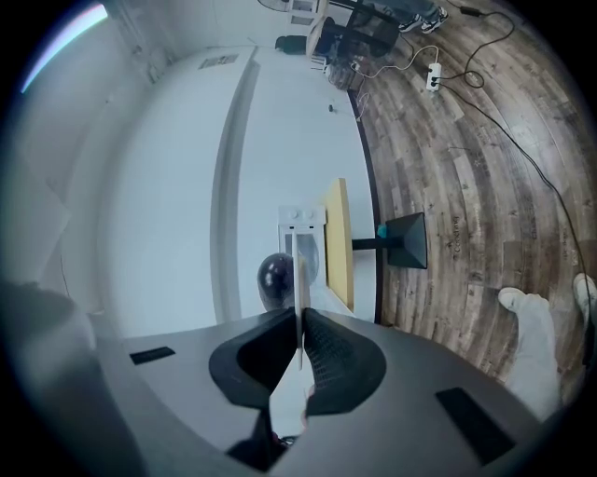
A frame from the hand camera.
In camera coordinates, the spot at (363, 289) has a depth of 119.6 centimetres.
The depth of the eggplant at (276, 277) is 11.9 centimetres.
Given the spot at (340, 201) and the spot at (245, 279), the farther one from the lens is the spot at (245, 279).
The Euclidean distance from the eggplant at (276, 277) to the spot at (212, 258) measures 101.4 centimetres.
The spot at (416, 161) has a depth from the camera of 81.4 centimetres.
